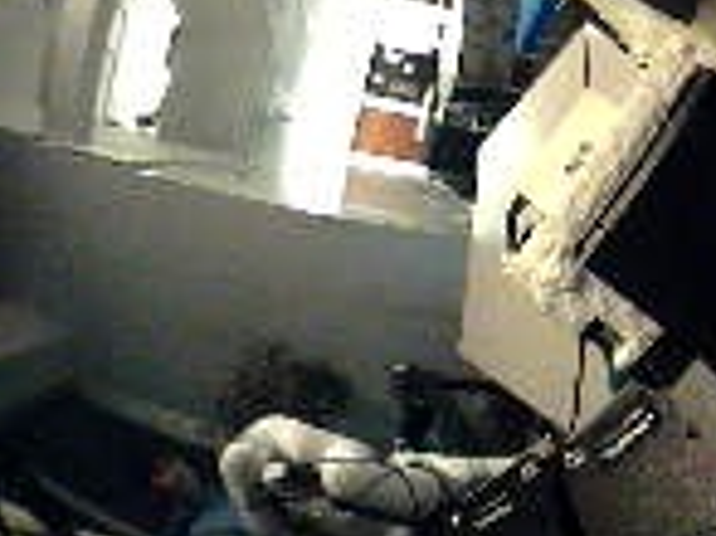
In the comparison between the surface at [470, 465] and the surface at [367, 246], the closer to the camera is the surface at [470, 465].
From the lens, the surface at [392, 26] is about 4.82 m away.
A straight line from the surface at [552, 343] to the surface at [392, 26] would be 5.61 m long.
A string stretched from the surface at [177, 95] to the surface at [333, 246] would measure 2.97 m.
